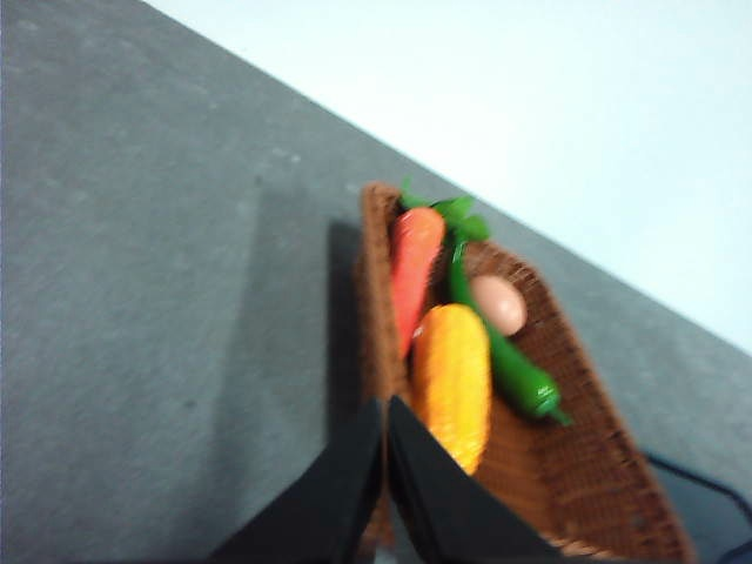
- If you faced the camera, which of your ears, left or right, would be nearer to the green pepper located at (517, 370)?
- left
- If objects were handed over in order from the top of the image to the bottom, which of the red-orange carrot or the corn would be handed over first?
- the red-orange carrot
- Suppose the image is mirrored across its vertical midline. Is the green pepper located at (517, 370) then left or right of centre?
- left
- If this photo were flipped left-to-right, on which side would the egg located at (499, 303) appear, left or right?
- left
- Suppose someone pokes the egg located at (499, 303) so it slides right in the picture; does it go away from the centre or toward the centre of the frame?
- away from the centre
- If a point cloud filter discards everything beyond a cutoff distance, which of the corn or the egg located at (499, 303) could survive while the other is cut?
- the corn
